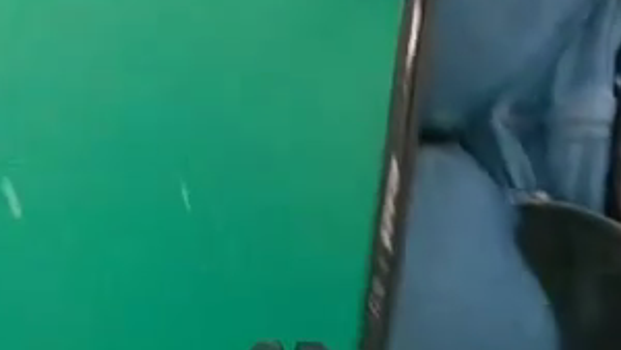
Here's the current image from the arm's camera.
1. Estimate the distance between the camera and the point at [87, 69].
18.6cm
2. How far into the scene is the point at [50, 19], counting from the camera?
18.0cm
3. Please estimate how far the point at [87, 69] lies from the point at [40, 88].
1.5cm
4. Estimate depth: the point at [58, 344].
17.6cm
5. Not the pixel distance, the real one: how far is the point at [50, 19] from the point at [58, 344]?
8.9cm
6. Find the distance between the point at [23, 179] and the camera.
17.2cm
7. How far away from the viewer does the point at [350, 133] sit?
25.3cm
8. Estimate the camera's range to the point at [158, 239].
19.8cm
